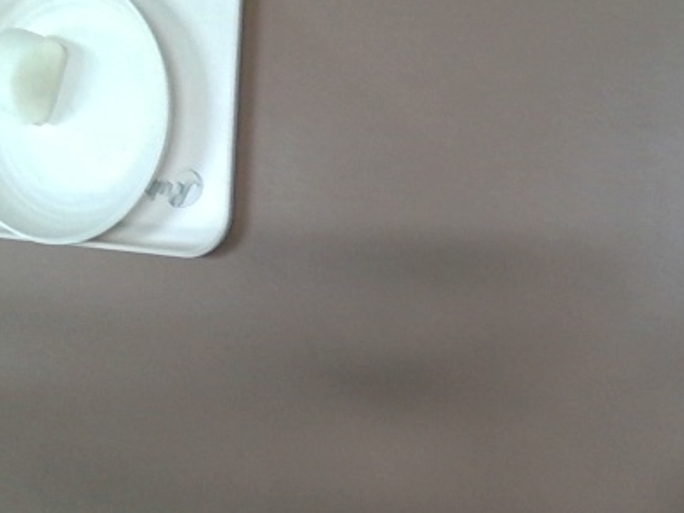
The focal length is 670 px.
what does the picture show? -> A round white plate with a pale rounded object on it sits on a white rounded-corner tray or scale-like base at the top left of a mostly empty brownish surface.
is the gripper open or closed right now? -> Can't tell, no gripper fingers are visible in this photo.
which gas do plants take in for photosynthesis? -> Carbon dioxide.
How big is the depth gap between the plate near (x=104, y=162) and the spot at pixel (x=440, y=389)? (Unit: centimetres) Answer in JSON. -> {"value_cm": 8.3}
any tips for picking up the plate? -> Grip the rim and keep it level.
